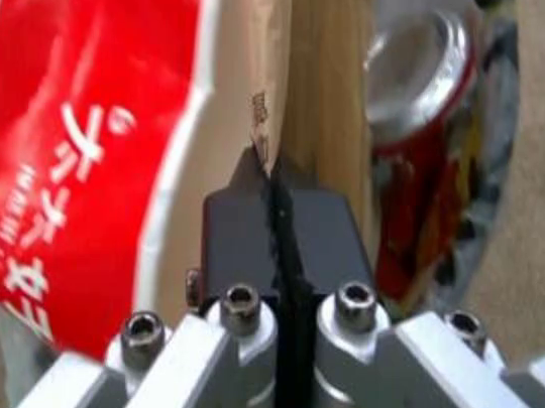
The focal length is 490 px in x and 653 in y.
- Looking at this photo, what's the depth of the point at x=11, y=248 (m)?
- Looks like 0.142 meters.
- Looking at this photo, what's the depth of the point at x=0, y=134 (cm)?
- About 15.1 centimeters.
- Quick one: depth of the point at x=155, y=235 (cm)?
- Around 13.4 centimeters.
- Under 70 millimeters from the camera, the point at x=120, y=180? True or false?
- false
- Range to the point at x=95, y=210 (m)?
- 0.138 meters.
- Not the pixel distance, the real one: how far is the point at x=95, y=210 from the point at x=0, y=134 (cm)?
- About 4.4 centimeters apart.
